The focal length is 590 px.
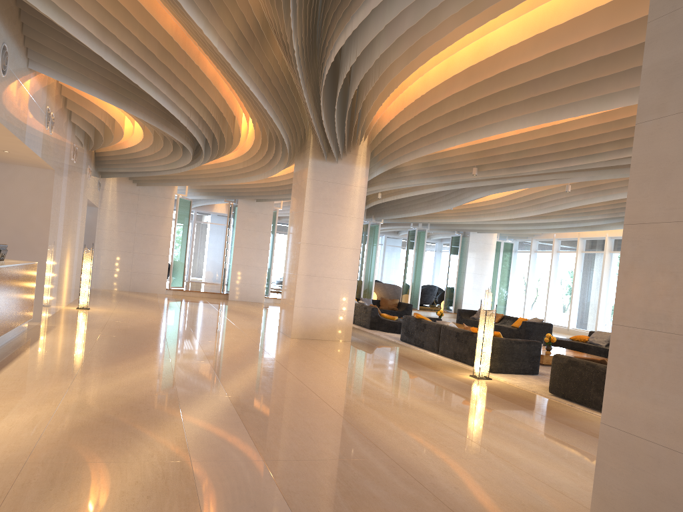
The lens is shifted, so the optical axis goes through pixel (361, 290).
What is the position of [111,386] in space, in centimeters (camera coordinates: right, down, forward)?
(-253, 97, 599)

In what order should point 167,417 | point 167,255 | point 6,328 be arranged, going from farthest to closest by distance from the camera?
point 167,255 → point 6,328 → point 167,417

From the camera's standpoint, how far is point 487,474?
175 inches

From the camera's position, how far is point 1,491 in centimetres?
325

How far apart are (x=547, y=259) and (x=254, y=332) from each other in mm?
14802

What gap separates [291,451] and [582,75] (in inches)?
192

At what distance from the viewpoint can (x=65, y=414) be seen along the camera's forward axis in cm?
484

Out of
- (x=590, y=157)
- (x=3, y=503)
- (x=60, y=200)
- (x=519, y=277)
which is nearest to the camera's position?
(x=3, y=503)

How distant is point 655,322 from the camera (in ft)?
11.1

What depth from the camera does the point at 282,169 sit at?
1302 cm

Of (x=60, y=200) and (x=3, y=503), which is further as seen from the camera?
(x=60, y=200)

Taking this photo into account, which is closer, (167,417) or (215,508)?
(215,508)

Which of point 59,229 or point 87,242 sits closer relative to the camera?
point 59,229

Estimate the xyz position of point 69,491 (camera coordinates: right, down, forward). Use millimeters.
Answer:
(-1657, 1141, 3346)

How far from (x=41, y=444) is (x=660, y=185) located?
4.34 m

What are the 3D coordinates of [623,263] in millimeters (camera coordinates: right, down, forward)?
(1618, -164, 3663)

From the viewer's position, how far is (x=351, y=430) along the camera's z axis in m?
5.28

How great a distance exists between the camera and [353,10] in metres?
5.02

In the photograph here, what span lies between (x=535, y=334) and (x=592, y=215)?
11.5 ft

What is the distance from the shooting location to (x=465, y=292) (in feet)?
77.9

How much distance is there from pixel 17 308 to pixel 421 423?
19.2 feet

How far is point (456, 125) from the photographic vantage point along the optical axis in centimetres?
874

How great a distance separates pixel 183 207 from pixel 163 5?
14813mm
